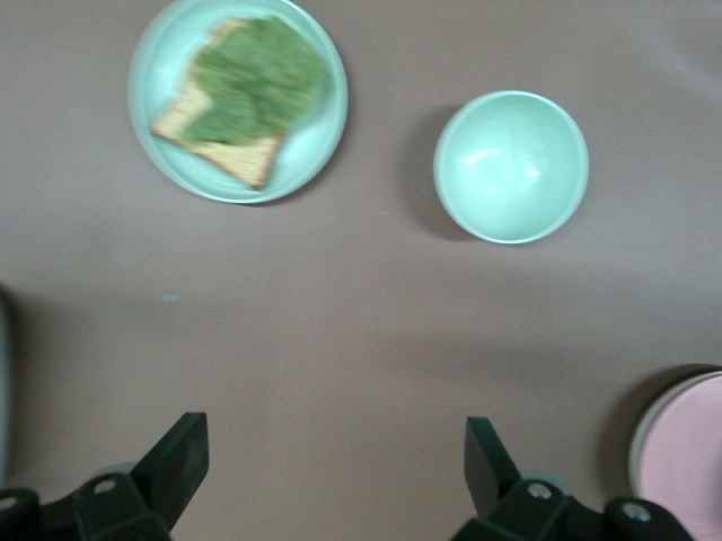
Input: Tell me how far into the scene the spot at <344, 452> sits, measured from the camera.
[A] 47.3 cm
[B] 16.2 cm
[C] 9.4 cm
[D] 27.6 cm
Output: A
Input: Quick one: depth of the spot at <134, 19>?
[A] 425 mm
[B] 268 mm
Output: A
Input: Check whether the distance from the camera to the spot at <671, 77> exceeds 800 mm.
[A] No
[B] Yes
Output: A
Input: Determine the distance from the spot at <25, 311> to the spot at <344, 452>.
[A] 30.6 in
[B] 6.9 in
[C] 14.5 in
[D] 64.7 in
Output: C
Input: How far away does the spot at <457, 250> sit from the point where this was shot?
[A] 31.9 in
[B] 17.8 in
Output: B
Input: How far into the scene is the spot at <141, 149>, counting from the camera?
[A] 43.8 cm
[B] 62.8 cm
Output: A
